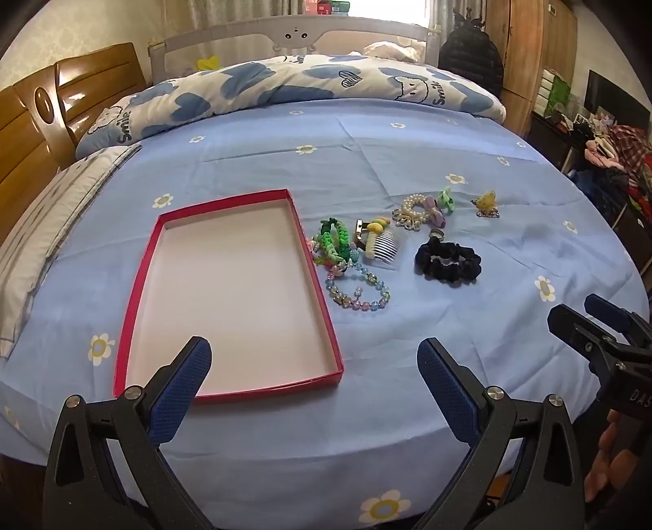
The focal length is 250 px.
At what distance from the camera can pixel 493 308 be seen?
9.48 inches

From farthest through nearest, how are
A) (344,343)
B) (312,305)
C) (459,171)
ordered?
(459,171) > (312,305) > (344,343)

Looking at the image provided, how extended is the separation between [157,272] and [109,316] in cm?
9.4

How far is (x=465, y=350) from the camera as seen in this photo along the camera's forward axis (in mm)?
210

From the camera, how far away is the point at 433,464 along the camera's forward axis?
0.143 m

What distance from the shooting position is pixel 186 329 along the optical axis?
9.36 inches

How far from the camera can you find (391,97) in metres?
0.782

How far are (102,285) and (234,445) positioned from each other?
0.993 ft

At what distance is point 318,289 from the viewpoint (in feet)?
0.859

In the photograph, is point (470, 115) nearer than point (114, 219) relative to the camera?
No

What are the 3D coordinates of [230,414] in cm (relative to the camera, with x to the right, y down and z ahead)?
(-7.2, 12.4, 18.0)

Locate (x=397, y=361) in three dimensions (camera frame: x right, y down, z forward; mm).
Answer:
(77, 86, 213)

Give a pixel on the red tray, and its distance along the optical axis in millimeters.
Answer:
(322, 301), 246 millimeters

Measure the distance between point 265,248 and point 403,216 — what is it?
0.209m

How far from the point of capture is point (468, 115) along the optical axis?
0.812m

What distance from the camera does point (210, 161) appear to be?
1.657ft

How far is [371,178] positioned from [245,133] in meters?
0.397

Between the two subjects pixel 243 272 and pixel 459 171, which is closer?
pixel 243 272
